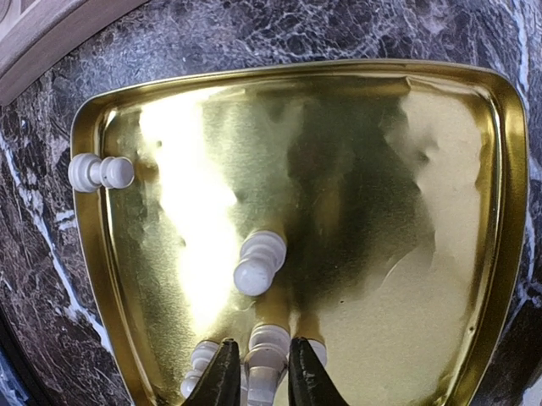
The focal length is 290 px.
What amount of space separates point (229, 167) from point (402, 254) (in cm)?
7.2

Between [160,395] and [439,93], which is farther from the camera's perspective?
[160,395]

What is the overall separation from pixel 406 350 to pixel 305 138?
101 mm

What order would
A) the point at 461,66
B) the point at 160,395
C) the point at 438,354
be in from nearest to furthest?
the point at 461,66 → the point at 438,354 → the point at 160,395

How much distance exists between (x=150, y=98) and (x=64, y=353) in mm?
171

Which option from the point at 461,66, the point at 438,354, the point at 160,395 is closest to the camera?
the point at 461,66

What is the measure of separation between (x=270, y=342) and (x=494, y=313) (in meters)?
0.098

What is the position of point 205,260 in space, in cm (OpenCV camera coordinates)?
(-2.3, 2.2, 11.1)

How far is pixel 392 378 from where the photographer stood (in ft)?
0.361

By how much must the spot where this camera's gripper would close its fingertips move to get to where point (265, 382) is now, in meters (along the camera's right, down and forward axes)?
(0.000, 0.008, -0.009)

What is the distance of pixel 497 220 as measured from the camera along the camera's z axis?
9.0 cm

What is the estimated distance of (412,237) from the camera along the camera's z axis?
0.320 ft

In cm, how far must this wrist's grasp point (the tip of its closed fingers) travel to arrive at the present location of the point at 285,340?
1.7

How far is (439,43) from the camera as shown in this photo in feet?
0.281

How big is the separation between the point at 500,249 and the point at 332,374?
9.1cm

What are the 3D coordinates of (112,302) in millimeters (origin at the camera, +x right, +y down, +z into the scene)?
(-72, 47, 120)

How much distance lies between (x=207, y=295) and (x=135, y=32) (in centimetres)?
11.7

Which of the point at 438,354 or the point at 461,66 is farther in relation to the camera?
the point at 438,354

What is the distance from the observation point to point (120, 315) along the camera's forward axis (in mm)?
123

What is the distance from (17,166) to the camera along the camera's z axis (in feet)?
0.406

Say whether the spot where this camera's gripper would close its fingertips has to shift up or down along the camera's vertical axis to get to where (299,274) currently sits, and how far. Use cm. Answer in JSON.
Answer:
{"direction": "up", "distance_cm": 2.5}

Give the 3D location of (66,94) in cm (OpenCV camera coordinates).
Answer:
(-9.5, -5.3, 11.1)

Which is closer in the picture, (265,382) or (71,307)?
(265,382)

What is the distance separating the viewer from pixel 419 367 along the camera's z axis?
0.107 meters

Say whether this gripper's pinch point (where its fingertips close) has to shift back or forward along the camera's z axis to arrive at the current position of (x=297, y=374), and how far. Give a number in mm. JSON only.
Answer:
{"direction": "back", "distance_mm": 22}

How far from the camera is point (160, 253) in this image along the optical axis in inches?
4.47

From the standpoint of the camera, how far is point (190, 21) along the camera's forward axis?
0.322 feet
